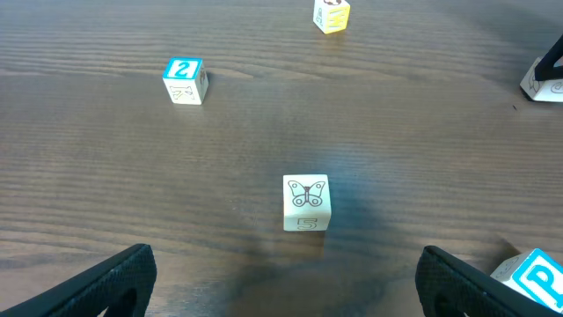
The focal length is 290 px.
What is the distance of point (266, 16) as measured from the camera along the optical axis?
36.1 cm

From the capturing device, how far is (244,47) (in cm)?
32.5

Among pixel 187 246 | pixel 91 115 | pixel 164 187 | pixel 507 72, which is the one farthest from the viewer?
pixel 507 72

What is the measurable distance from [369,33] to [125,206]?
0.315m

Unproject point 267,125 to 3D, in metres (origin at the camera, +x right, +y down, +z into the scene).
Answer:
(-0.014, -0.030, 0.259)

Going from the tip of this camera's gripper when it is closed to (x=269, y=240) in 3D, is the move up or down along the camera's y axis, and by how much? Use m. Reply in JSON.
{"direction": "down", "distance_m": 0.023}

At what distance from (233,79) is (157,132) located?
3.64 inches

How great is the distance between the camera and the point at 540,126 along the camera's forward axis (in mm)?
259

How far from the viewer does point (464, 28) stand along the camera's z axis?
1.136ft

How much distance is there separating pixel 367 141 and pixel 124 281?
21.3cm

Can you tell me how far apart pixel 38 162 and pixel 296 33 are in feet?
0.948

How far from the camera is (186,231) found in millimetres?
204

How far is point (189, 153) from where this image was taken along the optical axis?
0.242 metres

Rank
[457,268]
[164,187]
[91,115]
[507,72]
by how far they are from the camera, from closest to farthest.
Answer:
[457,268] < [164,187] < [91,115] < [507,72]

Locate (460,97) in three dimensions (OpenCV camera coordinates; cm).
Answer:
(17.4, -6.1, 28.0)

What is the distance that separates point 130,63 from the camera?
0.309m

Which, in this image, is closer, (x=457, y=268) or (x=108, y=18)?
(x=457, y=268)

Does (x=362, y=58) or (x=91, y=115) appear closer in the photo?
(x=91, y=115)

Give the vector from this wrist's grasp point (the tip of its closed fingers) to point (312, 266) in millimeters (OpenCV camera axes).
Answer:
(20, 38, 95)

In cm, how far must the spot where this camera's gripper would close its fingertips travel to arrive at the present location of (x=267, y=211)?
11.8

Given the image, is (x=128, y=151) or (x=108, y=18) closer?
(x=128, y=151)

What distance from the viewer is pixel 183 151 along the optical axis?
0.798 feet

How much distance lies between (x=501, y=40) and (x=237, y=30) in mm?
313

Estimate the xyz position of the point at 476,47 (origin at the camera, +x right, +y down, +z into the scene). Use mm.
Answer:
(222, -129, 326)

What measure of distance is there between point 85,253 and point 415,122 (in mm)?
284

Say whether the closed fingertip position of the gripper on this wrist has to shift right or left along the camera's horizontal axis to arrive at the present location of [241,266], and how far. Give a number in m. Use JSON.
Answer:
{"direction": "left", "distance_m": 0.027}

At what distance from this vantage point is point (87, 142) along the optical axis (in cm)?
24.9
